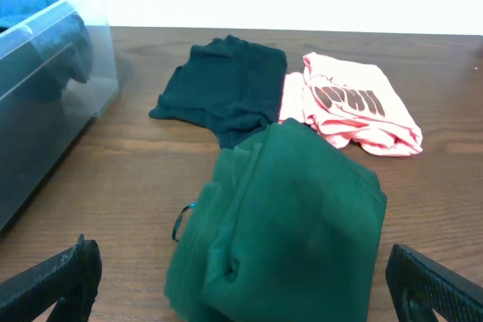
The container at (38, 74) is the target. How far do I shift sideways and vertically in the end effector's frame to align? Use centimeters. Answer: left by 17.4 cm, up by 3.6 cm
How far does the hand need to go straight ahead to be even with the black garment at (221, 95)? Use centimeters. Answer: 29.3 cm
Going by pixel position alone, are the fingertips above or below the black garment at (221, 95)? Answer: below
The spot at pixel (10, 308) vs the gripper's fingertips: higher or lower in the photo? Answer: lower
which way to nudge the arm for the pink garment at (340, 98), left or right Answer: right
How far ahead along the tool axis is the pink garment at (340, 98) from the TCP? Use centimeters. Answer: 25.0 cm
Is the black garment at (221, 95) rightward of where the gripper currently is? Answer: no
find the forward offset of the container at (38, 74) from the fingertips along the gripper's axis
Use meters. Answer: 0.177 m
